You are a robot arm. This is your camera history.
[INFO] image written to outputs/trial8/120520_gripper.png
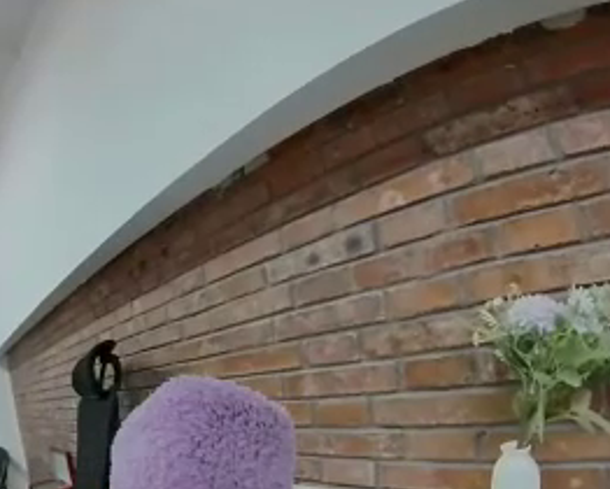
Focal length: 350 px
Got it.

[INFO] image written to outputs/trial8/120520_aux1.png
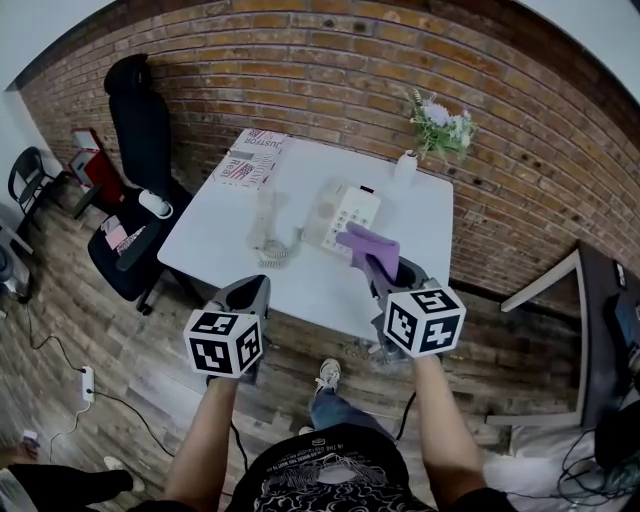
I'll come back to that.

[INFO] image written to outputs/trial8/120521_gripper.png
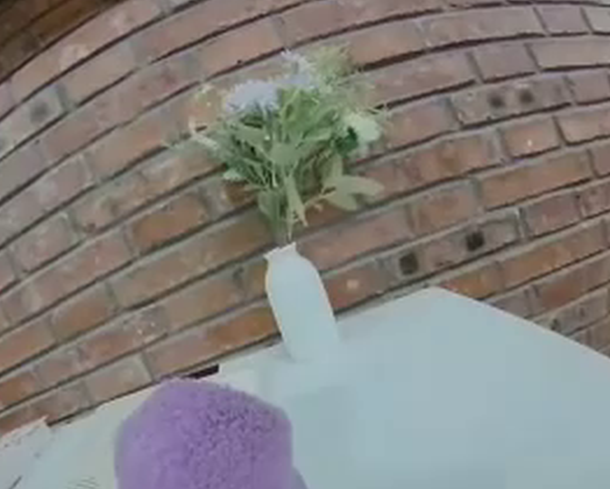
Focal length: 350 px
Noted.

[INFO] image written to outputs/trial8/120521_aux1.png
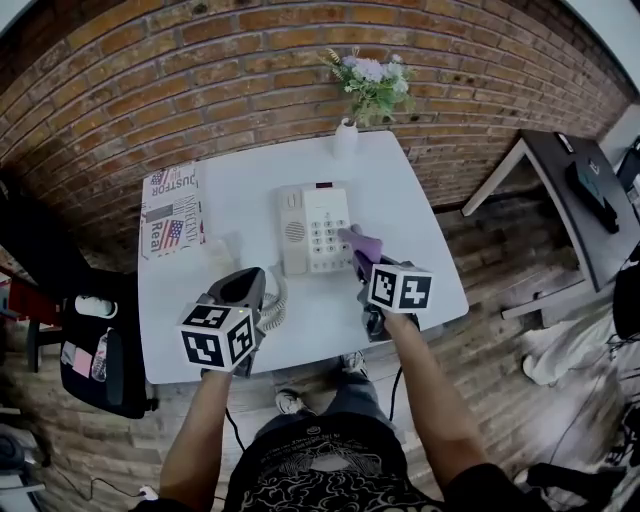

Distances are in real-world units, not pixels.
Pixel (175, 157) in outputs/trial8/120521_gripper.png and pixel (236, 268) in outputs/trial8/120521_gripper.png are 0.172 m apart.
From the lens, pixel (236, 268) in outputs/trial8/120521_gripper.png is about 0.484 m away.
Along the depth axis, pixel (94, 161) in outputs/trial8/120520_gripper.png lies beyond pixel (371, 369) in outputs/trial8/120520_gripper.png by 0.375 m.
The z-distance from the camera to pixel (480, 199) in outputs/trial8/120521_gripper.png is 0.538 m.
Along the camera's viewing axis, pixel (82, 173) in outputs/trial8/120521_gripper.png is 0.452 m out.
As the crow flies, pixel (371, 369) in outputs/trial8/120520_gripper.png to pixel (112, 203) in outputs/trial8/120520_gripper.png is 0.769 m.
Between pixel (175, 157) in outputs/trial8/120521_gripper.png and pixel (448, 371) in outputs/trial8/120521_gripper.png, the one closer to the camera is pixel (448, 371) in outputs/trial8/120521_gripper.png.
